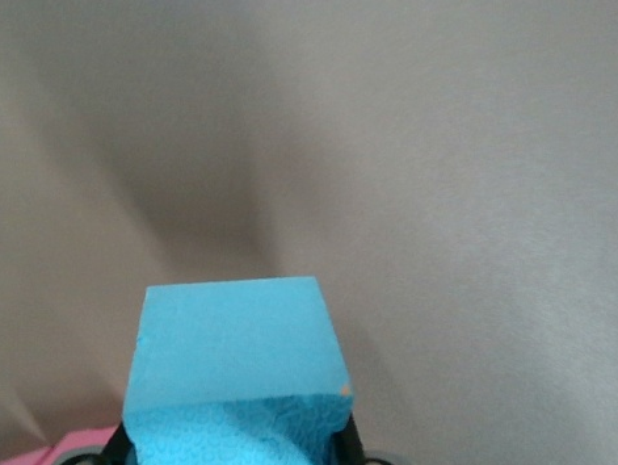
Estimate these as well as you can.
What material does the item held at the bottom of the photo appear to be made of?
It appears to be made of foam.
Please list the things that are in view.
A blue block, black gripper parts, pink pieces at the lower left, and a plain grey surface
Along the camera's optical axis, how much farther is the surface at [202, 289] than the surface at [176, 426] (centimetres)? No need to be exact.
Approx. 4 centimetres
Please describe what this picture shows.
The picture shows a light blue block held between dark gripper parts in front of a plain greyish surface, with something pink at the lower left edge.
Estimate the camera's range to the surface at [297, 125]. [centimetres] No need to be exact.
Approx. 24 centimetres
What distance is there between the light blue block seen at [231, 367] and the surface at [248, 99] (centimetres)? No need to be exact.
Approx. 15 centimetres
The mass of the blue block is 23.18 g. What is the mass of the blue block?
23.18 g
